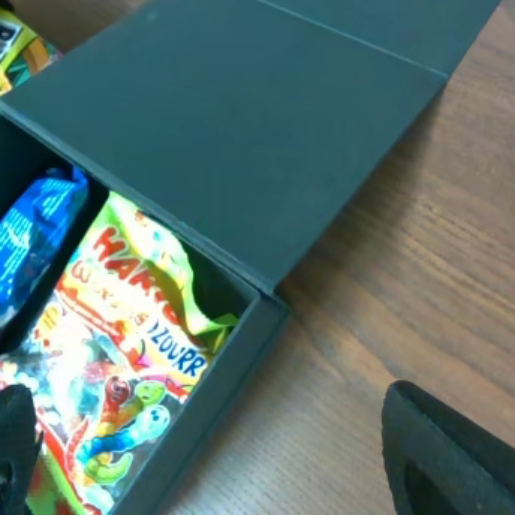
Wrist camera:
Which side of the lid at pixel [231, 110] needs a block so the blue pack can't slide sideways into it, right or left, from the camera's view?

left

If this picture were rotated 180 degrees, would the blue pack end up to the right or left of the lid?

right

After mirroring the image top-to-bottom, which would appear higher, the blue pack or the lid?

the blue pack

